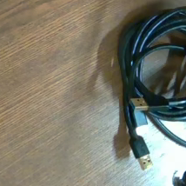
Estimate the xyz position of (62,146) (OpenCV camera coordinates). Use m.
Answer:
(-0.031, 0.053, 0.279)

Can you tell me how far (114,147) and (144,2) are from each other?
0.16 m

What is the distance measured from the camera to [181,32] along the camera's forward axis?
0.31 metres

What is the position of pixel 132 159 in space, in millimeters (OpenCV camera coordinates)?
(40, 69, 307)

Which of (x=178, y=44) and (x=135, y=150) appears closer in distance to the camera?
(x=135, y=150)

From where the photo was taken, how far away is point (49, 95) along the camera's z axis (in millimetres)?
273

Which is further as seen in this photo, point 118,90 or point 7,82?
point 118,90

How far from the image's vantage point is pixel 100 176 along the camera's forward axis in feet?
0.97

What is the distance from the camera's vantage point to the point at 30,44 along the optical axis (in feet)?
0.87

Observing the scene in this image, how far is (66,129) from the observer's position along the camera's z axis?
281 mm

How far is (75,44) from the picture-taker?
0.28 meters

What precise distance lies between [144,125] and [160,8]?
12.7 cm

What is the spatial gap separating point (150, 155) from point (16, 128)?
0.15 m

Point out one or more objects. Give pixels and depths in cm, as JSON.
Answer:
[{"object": "gold USB plug", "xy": [144, 160], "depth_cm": 29.3}, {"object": "coil", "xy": [180, 65], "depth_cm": 32.5}]

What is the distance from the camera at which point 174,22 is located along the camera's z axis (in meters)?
0.29

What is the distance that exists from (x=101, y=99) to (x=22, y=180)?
11.1 centimetres

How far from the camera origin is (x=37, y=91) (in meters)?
0.27

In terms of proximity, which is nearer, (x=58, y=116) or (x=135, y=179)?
(x=58, y=116)
